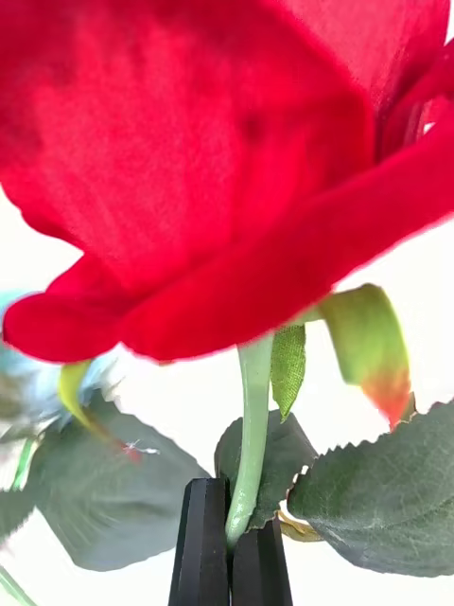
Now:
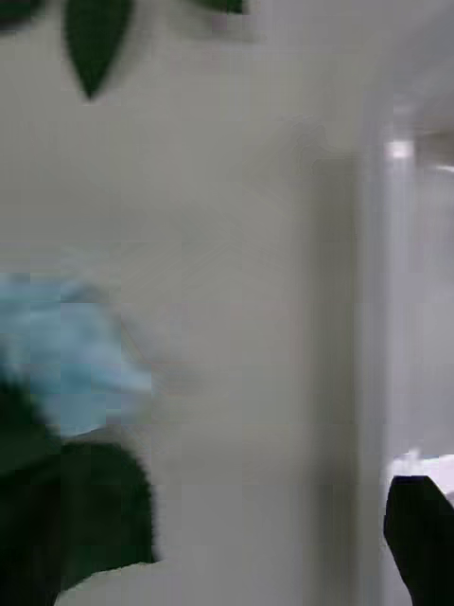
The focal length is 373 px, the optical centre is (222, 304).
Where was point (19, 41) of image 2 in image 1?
out of view
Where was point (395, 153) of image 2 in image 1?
out of view
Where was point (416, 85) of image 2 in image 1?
out of view
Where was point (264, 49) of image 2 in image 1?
out of view
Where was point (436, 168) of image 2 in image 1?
out of view
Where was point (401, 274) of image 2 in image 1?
out of view
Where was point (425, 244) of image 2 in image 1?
out of view
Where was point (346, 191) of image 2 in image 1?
out of view
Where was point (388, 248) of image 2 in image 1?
out of view
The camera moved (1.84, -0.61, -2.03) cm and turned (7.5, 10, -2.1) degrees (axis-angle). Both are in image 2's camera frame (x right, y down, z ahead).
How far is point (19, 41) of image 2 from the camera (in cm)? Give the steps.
Match in image 1: out of view, so can't triangulate
Estimated depth ~ 17.6 cm
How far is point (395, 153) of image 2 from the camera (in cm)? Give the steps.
Match in image 1: out of view, so can't triangulate
Estimated depth ~ 19.4 cm
